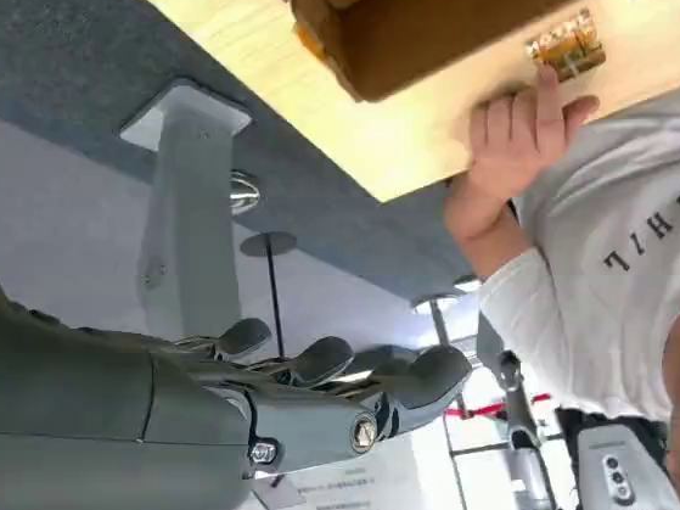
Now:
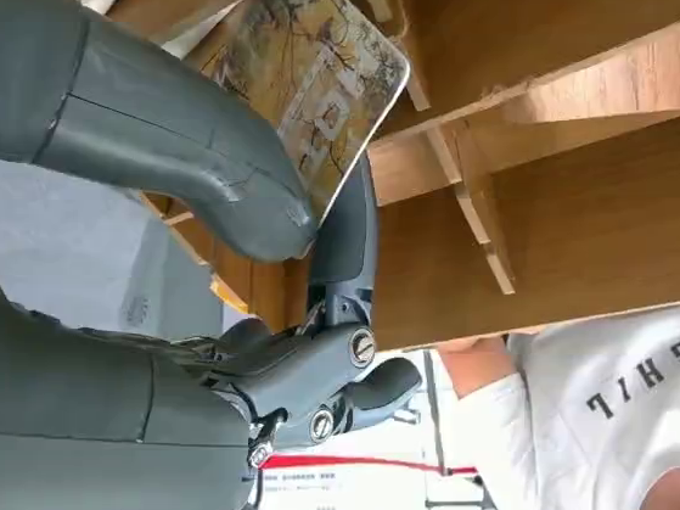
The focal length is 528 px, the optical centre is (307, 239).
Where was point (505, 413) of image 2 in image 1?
[527, 286]
